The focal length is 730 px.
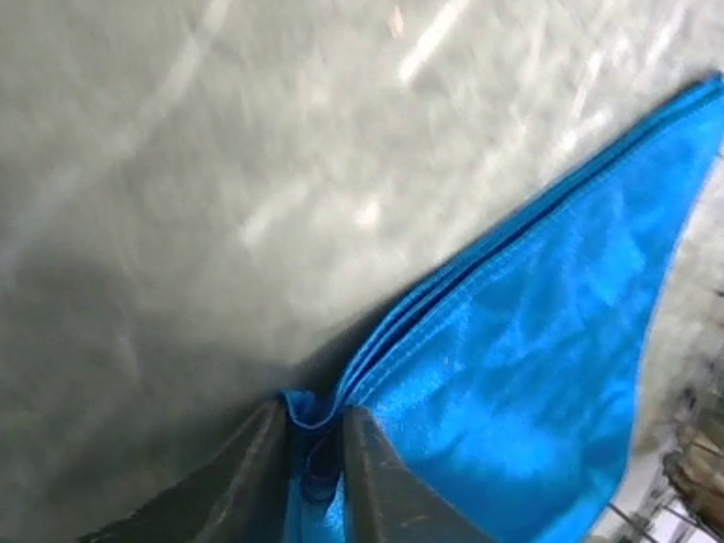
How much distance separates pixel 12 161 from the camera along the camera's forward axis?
88mm

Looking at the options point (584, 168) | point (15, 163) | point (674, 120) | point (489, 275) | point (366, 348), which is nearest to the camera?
point (15, 163)

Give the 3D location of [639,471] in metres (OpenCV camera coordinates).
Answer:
(0.218, 0.158, 0.569)

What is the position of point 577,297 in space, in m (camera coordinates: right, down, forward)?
(0.075, 0.009, 0.258)

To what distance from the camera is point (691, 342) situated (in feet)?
1.68

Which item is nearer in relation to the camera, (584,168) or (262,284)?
(262,284)

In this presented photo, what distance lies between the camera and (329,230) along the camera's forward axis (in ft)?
0.46

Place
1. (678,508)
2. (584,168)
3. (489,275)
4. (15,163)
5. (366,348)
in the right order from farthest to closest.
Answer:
(678,508) → (584,168) → (489,275) → (366,348) → (15,163)

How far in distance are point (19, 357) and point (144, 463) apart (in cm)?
3.7

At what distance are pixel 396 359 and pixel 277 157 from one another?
70 millimetres

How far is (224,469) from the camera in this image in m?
0.10

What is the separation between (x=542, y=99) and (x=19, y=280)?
0.447 ft

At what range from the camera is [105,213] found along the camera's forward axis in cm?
10.1

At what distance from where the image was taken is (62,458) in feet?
0.37

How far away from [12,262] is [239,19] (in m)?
0.05

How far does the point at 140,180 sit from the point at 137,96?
12mm

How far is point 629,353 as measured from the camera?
331 millimetres

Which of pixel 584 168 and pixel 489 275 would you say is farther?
pixel 584 168

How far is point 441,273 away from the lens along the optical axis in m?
0.18

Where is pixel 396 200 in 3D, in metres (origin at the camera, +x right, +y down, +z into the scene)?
(0.007, -0.015, 0.155)

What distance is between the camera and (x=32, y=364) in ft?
0.33

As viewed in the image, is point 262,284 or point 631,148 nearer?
point 262,284

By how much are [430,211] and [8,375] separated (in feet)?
0.32
